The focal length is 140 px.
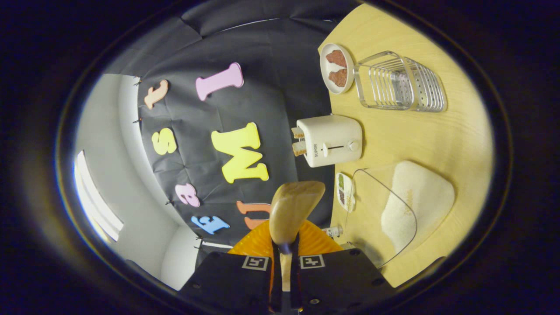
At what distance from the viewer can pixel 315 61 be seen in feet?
1.670

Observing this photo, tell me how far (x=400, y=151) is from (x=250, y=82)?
2.251 ft

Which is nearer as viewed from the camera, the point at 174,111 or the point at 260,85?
the point at 260,85

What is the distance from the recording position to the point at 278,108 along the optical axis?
2.077 ft

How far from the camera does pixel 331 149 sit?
32.7cm

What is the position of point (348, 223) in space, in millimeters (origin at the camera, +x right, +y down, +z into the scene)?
(319, 337, 547)

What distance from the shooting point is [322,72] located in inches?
16.25

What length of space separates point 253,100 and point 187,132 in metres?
0.496

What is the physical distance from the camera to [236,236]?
976mm

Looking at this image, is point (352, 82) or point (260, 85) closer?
point (352, 82)

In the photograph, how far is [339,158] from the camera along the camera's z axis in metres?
0.348

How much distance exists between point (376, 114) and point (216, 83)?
0.747m

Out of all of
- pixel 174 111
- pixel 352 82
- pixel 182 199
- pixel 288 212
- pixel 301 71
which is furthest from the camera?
pixel 182 199

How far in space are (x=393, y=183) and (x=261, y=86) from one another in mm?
684

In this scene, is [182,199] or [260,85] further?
[182,199]

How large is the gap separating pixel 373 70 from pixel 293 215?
367 millimetres

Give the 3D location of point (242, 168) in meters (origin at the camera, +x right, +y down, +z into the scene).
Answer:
(-0.229, 0.050, 0.792)

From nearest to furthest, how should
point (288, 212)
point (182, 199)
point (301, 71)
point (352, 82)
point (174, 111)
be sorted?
point (288, 212), point (352, 82), point (301, 71), point (174, 111), point (182, 199)

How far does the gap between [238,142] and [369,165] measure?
636mm

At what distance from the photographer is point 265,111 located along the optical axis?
2.116 ft

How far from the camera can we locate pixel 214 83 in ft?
1.907

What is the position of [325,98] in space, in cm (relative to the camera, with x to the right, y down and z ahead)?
(21.2, -34.1, 58.9)

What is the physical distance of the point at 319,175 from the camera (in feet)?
2.431
